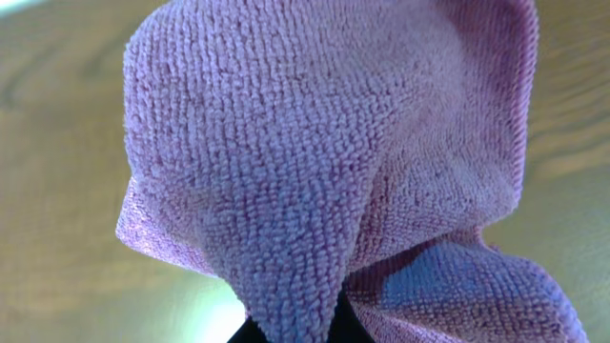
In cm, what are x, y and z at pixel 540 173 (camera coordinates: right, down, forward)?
(23.1, 0.4, 29.6)

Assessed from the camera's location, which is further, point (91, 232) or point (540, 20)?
point (91, 232)

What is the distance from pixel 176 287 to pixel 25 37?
335mm

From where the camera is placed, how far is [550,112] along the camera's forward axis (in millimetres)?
297

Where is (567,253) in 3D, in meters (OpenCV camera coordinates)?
(0.253, 0.080, 0.292)

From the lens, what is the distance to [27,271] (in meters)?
0.343

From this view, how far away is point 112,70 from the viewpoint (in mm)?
342

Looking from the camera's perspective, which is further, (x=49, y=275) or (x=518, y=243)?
(x=49, y=275)

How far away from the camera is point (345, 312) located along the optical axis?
6.5cm

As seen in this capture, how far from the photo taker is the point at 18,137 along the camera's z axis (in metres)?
0.350

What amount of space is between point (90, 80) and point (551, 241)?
510mm

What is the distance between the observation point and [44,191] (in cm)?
34.5

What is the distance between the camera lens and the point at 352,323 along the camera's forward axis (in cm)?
6.2

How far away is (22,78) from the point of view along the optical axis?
0.352 m

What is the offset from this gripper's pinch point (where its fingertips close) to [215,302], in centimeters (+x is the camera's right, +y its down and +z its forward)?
(-9.0, 10.4, 22.7)

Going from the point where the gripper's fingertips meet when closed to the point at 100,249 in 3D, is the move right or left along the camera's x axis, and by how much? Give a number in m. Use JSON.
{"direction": "left", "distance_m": 0.221}

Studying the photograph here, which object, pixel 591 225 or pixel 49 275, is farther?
pixel 49 275

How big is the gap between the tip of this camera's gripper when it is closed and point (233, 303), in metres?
0.258

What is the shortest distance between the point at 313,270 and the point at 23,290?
433 mm

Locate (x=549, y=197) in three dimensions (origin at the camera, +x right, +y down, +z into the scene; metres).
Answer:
(0.238, 0.027, 0.295)

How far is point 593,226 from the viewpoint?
29.1cm

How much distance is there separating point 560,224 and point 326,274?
333mm

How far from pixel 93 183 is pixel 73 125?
0.070 m

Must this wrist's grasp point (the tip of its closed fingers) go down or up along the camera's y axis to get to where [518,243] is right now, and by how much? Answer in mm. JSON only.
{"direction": "down", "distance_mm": 36}

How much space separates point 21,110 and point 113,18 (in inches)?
5.93
